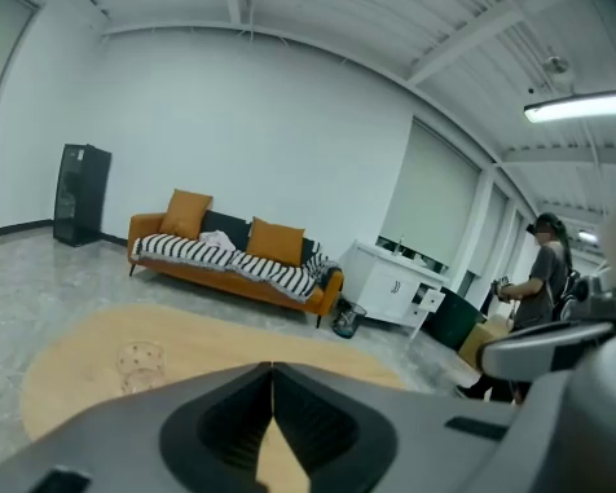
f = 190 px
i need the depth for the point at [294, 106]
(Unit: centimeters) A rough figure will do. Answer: 178 centimeters
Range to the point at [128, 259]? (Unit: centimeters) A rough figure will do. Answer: 110 centimeters
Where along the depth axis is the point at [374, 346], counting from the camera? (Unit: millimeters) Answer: 1633 millimeters
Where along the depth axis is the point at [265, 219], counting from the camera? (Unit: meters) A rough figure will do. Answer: 1.92 meters
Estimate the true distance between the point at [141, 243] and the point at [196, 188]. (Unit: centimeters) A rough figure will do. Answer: 83 centimeters
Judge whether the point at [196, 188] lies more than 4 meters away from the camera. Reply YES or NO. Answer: NO
